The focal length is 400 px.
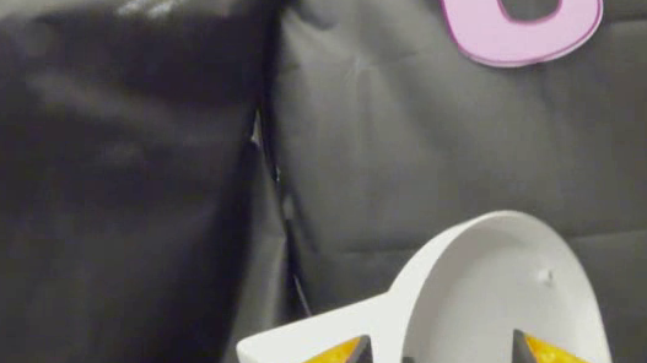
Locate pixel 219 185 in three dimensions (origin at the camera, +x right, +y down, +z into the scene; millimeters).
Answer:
(-178, 8, 667)

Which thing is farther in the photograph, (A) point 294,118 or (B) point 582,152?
(A) point 294,118

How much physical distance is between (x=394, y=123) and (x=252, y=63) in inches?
12.29

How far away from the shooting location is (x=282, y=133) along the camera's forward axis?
840mm

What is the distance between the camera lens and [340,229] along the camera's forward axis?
0.786 meters

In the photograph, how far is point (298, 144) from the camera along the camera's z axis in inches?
32.39

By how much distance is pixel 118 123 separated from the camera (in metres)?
0.501

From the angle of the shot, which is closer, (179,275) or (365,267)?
(179,275)

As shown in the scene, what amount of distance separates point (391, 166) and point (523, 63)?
314 mm

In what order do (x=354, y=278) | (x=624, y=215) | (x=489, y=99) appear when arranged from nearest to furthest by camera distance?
(x=624, y=215)
(x=489, y=99)
(x=354, y=278)

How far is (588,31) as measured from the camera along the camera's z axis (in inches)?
19.11

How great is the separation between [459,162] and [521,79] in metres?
0.195

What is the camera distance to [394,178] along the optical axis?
2.361 feet

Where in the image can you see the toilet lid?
[500,294]

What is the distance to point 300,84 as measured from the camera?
80.8cm

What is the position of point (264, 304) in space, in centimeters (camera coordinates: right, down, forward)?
(-11.6, 24.7, 68.9)

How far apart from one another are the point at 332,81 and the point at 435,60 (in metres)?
0.212

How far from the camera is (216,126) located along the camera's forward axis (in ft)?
2.207
